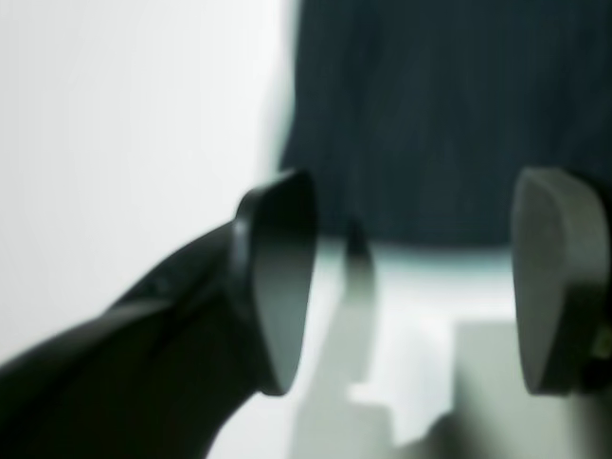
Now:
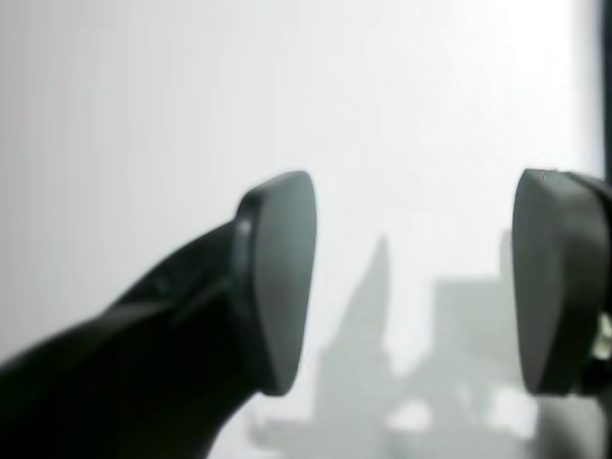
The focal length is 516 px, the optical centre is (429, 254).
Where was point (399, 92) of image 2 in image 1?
[24, 216]
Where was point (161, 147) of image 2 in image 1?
out of view
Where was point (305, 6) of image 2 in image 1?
out of view
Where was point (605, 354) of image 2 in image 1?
on the gripper
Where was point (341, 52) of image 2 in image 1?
out of view
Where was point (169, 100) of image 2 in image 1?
out of view
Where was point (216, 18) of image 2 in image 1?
out of view
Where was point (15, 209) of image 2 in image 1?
out of view
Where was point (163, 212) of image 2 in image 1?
out of view
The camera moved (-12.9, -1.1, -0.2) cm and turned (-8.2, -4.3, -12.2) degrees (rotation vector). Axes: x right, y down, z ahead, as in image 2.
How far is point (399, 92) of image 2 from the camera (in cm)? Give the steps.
Match in image 1: (24, 216)
Lens distortion: small
Corrected for the turn = (24, 216) rotated by (8.2, 4.3, 12.2) degrees = (96, 65)
Shift in x = 96 - 399 = -303 px
Pixels from centre = 96 - 429 = -333 px
Depth = (focal length * move right - pixels from centre * move ahead) / shift = (516 * (-12.9) - (-333) * (-0.2)) / (-303) = (-6656.4 - 66.6) / (-303) = -6723 / (-303) = 22.2 cm
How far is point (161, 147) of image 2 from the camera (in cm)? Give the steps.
Match in image 1: out of view, so can't triangulate
Depth by eye: about 26.8 cm
